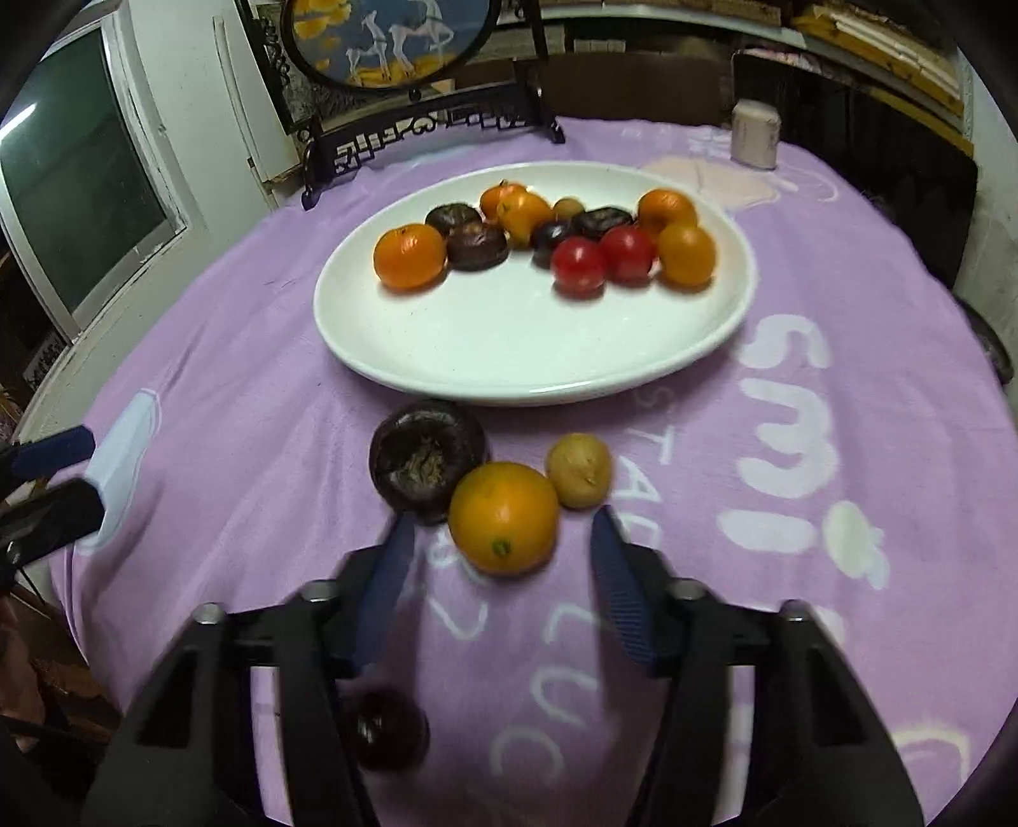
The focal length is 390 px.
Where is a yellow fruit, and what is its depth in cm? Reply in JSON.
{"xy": [503, 509], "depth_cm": 10.9}
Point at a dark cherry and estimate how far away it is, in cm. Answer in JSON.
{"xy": [387, 728], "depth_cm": 7.7}
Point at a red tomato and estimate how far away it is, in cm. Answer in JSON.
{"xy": [630, 254], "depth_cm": 18.6}
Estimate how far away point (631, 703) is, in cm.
9.3
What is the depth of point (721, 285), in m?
0.175
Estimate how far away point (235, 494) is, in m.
0.162
